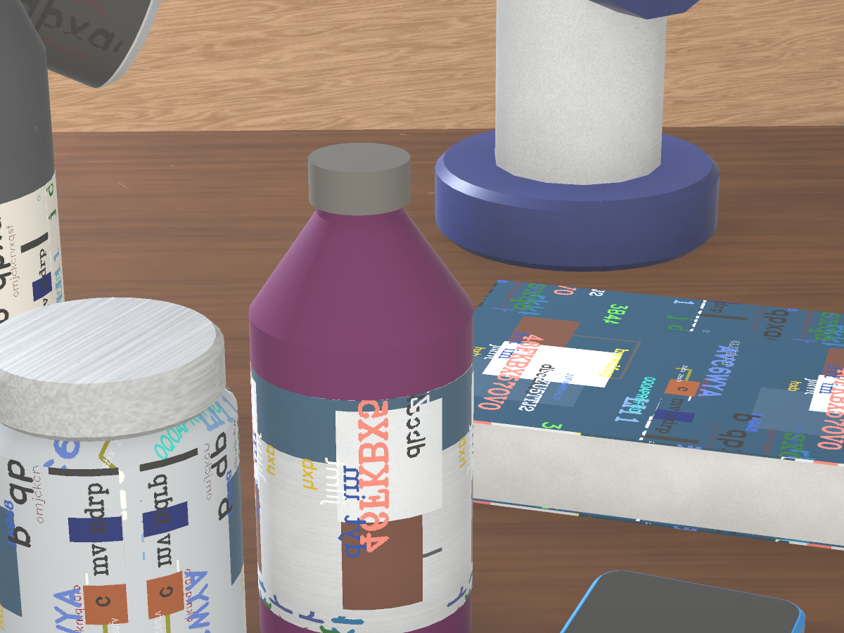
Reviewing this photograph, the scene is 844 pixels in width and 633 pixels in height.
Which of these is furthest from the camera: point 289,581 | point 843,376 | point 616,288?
point 616,288

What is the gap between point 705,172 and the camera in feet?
3.22

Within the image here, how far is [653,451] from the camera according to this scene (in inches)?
27.60

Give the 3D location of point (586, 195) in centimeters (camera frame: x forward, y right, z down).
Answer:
(94.8, 7.7, -5.7)

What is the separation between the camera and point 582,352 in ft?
2.54

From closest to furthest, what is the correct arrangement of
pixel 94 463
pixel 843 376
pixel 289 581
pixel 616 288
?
pixel 94 463, pixel 289 581, pixel 843 376, pixel 616 288

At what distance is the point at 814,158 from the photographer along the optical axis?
1122mm

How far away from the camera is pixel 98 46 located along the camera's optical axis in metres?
0.77

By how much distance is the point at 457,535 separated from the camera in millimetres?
616

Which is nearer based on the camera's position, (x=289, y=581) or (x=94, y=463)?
(x=94, y=463)

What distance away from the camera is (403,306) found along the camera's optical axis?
0.58 meters

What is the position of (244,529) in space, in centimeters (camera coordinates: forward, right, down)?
(70.8, -6.2, 7.5)

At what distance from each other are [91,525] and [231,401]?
0.05m

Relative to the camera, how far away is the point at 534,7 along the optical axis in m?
0.94

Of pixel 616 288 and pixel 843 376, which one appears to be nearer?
pixel 843 376

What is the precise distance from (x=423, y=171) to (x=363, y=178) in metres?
0.53

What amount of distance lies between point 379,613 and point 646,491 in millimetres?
138

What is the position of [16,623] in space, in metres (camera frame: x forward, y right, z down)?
(0.500, -0.101, 0.076)

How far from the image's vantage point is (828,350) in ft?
2.54

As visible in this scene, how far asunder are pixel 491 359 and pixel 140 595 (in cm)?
29.7

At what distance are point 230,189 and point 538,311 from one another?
0.31 metres

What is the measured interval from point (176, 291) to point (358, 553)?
353 mm
